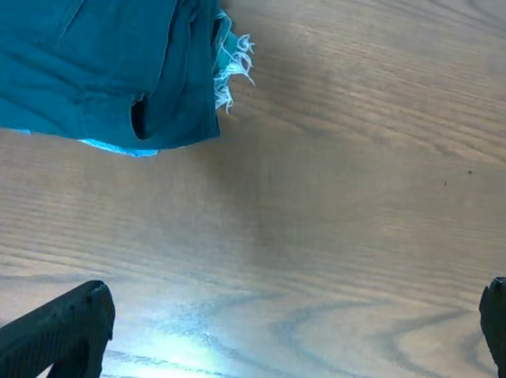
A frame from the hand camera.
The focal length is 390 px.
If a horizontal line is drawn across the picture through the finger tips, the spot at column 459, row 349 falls below it.
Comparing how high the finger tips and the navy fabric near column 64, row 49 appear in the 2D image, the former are lower.
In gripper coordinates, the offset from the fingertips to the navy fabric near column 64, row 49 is 8 inches left, 0 inches up and 11 inches forward.
